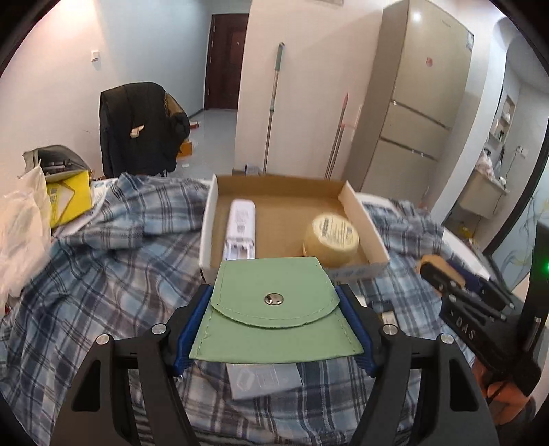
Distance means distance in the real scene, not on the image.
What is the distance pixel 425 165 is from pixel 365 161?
0.440 metres

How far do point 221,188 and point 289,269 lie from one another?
0.258 m

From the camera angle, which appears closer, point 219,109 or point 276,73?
point 276,73

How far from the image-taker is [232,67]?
301.7cm

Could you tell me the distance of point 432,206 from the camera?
1.407 meters

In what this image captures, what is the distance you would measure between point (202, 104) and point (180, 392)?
14.679 ft

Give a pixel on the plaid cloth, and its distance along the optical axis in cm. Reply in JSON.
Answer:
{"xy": [102, 281], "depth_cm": 20.5}

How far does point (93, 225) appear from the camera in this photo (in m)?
0.208

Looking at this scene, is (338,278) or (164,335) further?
(338,278)

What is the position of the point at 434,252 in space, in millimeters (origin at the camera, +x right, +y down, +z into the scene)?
(281, 37, 291)

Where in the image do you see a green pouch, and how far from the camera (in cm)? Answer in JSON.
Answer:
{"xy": [274, 312], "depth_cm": 8.9}

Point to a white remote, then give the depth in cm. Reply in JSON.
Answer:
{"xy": [240, 230], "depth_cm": 28.3}

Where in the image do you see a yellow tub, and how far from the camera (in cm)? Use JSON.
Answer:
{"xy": [331, 240], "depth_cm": 25.1}

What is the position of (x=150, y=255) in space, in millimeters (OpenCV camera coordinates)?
(-160, 31, 239)

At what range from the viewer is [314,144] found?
1577 millimetres

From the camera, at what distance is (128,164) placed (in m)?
1.138

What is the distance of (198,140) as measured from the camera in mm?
2369

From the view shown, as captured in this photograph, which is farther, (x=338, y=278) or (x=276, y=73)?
(x=276, y=73)

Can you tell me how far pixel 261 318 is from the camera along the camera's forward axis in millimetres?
85

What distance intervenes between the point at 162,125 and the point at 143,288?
4.083 ft

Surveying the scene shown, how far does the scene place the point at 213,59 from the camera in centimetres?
288.8
